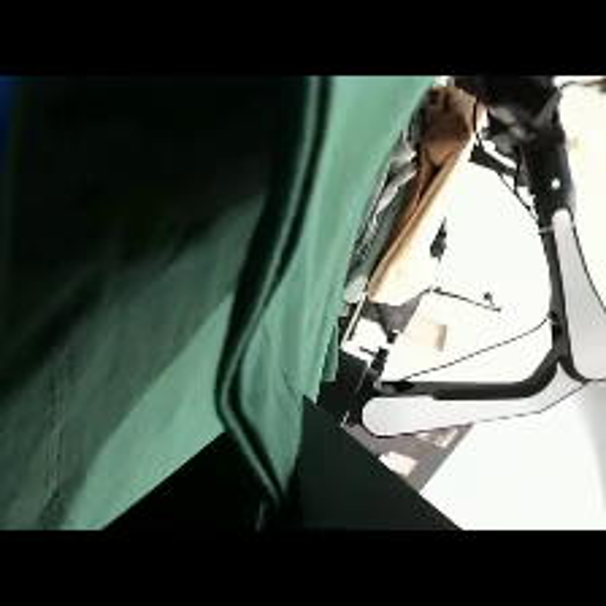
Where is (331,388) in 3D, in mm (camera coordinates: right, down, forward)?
(64, 98, 854)

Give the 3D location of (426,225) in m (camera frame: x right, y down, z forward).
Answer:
(0.205, -0.126, 0.929)

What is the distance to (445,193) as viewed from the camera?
91.9 centimetres

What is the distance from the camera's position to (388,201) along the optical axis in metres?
0.894

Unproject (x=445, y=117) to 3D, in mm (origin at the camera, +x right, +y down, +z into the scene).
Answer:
(218, -263, 871)

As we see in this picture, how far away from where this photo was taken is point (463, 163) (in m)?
0.908

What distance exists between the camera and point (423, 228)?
0.930 metres

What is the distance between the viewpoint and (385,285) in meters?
0.954

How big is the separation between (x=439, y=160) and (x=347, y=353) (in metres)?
0.290

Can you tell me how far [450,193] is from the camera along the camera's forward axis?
941mm

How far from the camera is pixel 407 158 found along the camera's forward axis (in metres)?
0.829

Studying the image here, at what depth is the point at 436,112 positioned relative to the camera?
87.6 cm

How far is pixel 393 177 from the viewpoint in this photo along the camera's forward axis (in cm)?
85.0
